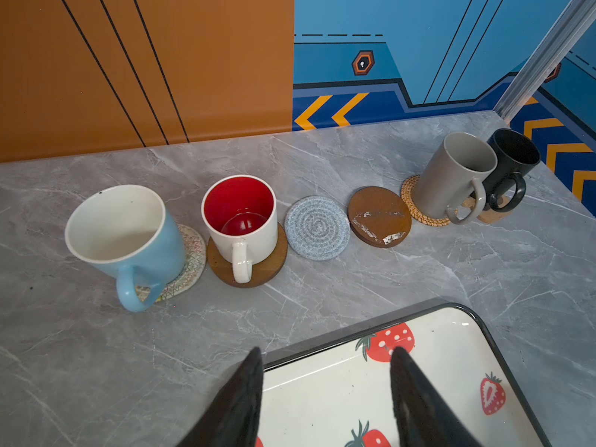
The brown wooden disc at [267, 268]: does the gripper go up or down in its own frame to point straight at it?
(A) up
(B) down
B
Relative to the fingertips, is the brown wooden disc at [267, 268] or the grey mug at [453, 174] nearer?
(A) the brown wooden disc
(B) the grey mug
A
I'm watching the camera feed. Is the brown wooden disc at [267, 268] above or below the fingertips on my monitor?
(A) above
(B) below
A
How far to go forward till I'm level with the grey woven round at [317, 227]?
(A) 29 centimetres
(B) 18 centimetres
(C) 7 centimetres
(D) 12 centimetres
A
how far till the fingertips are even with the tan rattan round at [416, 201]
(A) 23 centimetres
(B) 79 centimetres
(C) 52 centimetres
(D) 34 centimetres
D
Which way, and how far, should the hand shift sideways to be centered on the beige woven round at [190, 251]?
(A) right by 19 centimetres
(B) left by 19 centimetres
B
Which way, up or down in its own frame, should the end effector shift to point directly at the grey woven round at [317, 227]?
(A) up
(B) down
B
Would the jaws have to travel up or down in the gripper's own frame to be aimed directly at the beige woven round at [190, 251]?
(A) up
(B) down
B
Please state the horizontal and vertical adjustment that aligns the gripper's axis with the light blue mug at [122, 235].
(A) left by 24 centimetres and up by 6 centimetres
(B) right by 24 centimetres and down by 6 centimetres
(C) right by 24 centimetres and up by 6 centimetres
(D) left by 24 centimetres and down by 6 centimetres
D
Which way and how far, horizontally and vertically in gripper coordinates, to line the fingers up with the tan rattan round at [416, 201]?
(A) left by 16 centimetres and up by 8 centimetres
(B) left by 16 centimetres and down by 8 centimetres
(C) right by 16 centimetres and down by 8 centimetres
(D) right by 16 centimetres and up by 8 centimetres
C
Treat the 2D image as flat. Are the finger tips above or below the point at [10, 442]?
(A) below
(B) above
B
